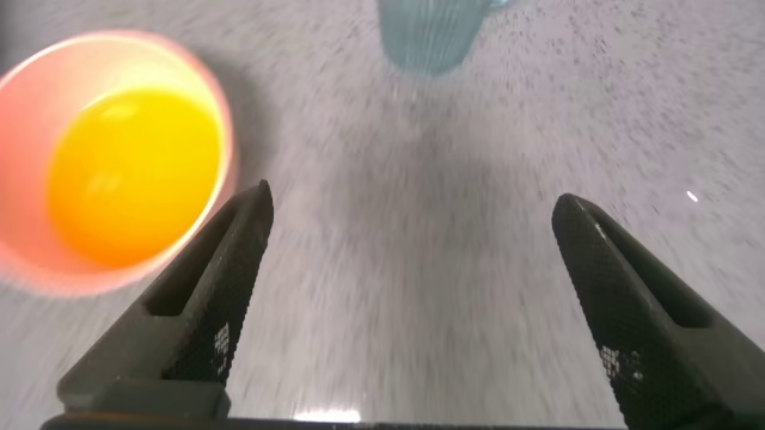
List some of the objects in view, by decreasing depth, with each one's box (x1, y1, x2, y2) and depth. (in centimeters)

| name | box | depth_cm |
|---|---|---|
| orange liquid | [47, 88, 221, 268] | 26.2 |
| pink bowl | [0, 31, 235, 296] | 23.6 |

